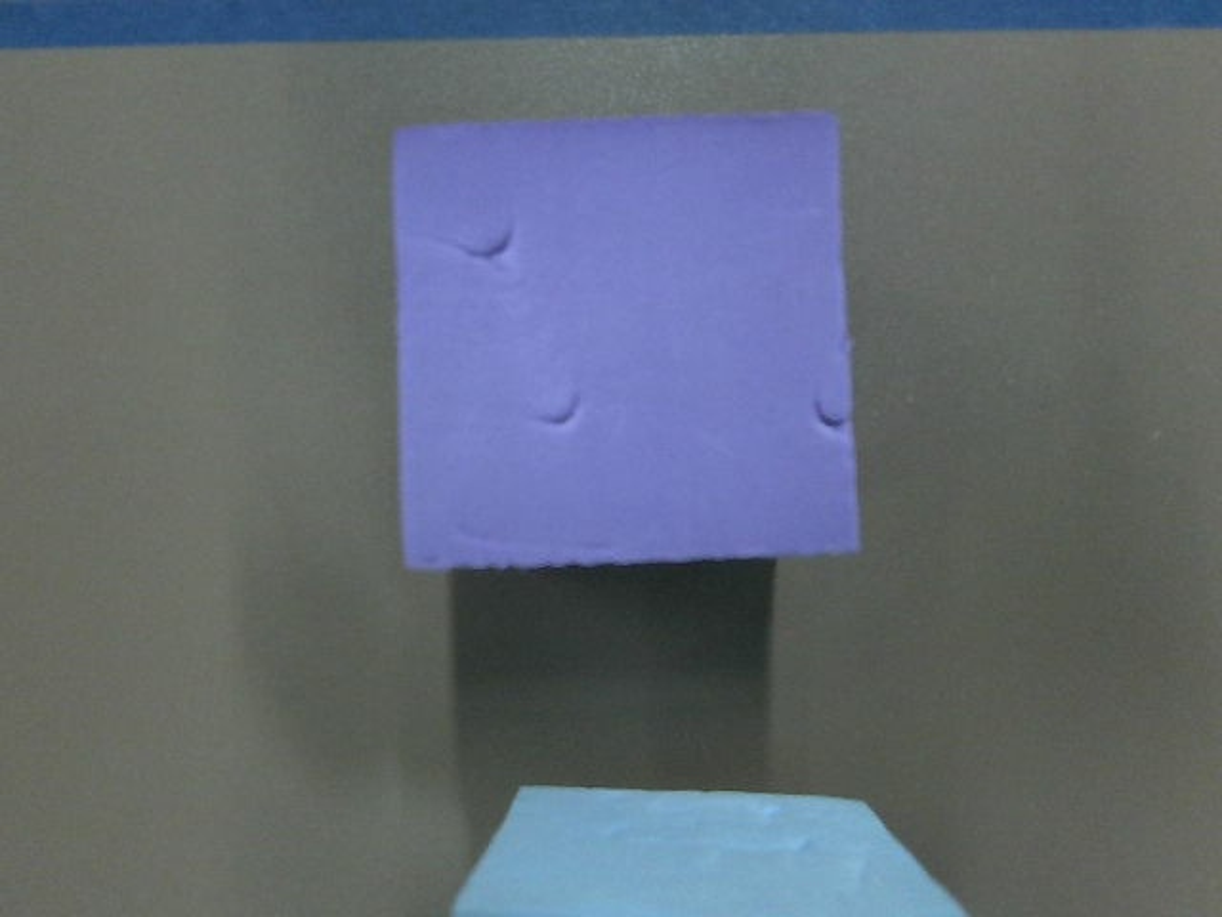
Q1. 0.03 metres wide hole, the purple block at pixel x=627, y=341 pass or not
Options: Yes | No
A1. No

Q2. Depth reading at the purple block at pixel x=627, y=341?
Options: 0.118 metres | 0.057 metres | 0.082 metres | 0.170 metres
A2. 0.118 metres

